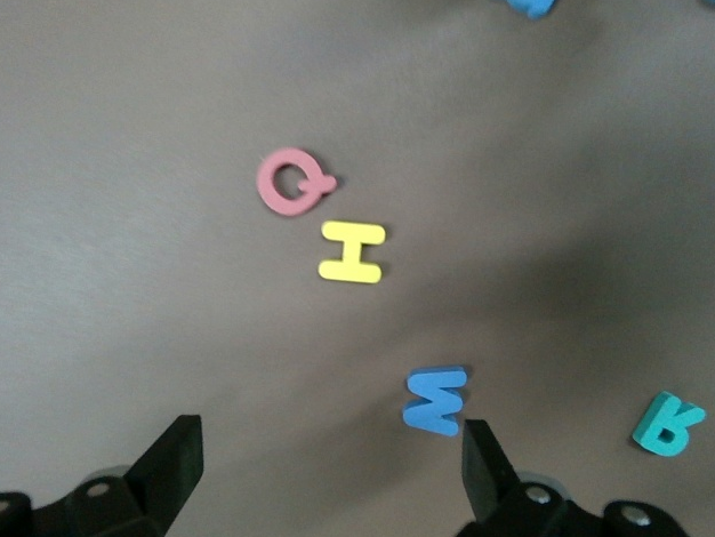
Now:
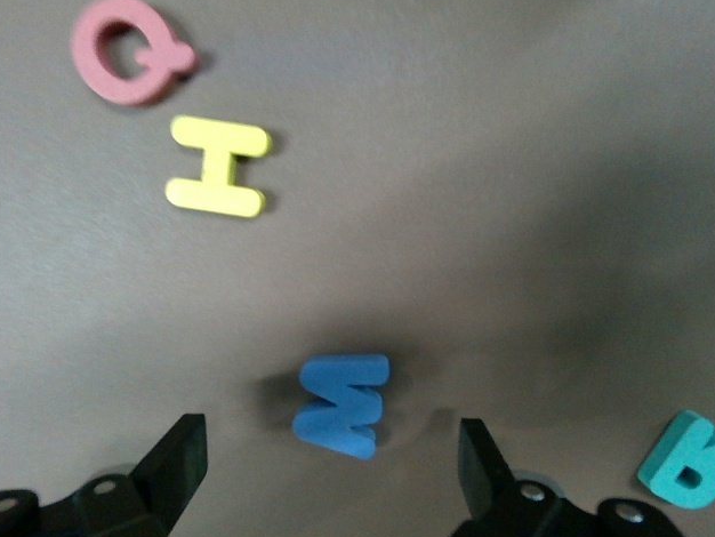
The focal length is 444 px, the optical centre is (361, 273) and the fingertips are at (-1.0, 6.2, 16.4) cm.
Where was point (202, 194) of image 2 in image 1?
[344, 271]
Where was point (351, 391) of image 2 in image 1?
[441, 392]
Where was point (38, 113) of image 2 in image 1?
[231, 223]
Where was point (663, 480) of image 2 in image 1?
[649, 438]
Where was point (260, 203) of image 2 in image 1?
[382, 274]
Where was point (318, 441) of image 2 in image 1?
[420, 426]
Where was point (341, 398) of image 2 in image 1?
[435, 396]
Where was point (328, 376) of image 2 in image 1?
[426, 383]
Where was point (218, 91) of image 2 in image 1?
[349, 202]
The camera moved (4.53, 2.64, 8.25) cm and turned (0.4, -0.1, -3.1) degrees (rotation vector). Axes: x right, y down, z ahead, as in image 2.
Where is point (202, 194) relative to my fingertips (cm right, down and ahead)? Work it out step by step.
Match in image 1: (344, 271)
Lens distortion: small
Without the rotation = (344, 271) rotated by (-0.4, 0.1, 3.1) degrees = (345, 273)
Parallax in x = 345 - 202 = 143 px
Pixels from centre = 345 - 361 = -16 px
Depth = (focal length * move right - pixels from centre * move ahead) / parallax = (444 * 4.53 - (-16) * 8.25) / 143 = (2011.32 - (-132)) / 143 = 2143.32 / 143 = 15.0 cm
Right of the camera = (x - centre x) * depth / focal length = (202 - 361) * 15.0 / 444 = -5.4 cm
Down from the camera = (y - centre y) * depth / focal length = (194 - 273) * 15.0 / 444 = -2.7 cm
From the fingertips = (right, down, depth) - fingertips = (-5.4, -2.7, 15.0) - (-1.0, 6.2, 16.4) = (-4.4, -8.9, -1.4) cm
Between the fingers? no
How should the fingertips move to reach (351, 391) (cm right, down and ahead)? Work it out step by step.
Match in image 1: (441, 392)
Lens distortion: small
Without the rotation = (441, 392) rotated by (-0.4, 0.1, 3.1) degrees = (435, 400)
Parallax in x = 435 - 351 = 84 px
Pixels from centre = 435 - 361 = 74 px
Depth = (focal length * move right - pixels from centre * move ahead) / parallax = (444 * 4.53 - 74 * 8.25) / 84 = (2011.32 - 610.5) / 84 = 1400.82 / 84 = 16.7 cm
Right of the camera = (x - centre x) * depth / focal length = (351 - 361) * 16.7 / 444 = -0.4 cm
Down from the camera = (y - centre y) * depth / focal length = (391 - 273) * 16.7 / 444 = 4.4 cm
From the fingertips = (right, down, depth) - fingertips = (-0.4, 4.4, 16.7) - (-1.0, 6.2, 16.4) = (0.6, -1.8, 0.3) cm
Between the fingers? maybe
